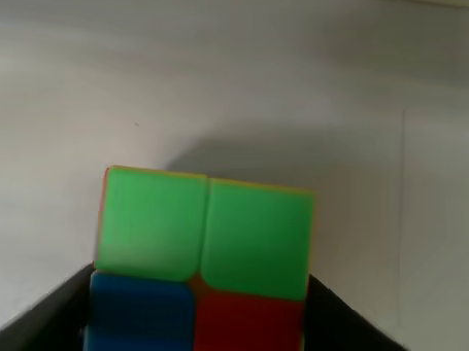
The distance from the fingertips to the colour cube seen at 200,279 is 0.9 cm.
